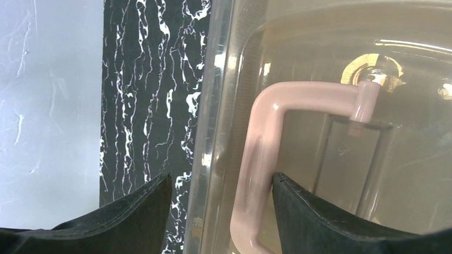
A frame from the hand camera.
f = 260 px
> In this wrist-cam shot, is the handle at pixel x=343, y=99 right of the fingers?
yep
